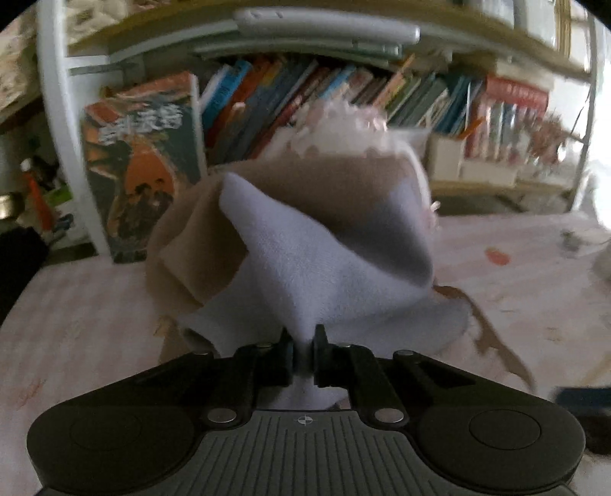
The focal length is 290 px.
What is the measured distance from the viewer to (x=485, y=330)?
23.5cm

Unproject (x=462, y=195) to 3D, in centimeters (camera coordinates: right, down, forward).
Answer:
(25.6, -11.2, 41.0)

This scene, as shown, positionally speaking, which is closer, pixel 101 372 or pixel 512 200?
pixel 101 372

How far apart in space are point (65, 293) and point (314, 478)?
17.24 inches

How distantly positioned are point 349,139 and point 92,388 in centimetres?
35.8

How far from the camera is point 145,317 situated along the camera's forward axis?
271 millimetres

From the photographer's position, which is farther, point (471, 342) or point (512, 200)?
point (512, 200)

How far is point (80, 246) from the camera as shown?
40.8cm

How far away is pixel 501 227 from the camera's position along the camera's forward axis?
378 millimetres

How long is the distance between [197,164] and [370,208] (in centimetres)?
20.3

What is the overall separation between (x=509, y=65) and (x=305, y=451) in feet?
2.004

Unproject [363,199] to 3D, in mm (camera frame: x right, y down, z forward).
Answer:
(45, -50, 218)

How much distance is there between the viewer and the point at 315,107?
27.6cm

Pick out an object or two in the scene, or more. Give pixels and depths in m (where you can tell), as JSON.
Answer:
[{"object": "white shelf post", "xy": [65, 153]}, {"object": "pink cartoon table mat", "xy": [76, 328], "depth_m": 0.254}, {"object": "bookshelf", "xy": [306, 95], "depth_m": 0.359}, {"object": "large book", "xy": [141, 160], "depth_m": 0.285}, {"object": "crumpled garment", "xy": [313, 252]}]

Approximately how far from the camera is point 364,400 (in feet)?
0.216

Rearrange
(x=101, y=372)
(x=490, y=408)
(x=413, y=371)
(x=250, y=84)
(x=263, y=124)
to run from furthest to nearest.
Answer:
1. (x=263, y=124)
2. (x=250, y=84)
3. (x=101, y=372)
4. (x=413, y=371)
5. (x=490, y=408)

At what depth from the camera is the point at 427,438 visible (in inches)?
1.93

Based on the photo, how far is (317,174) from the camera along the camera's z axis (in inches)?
8.62
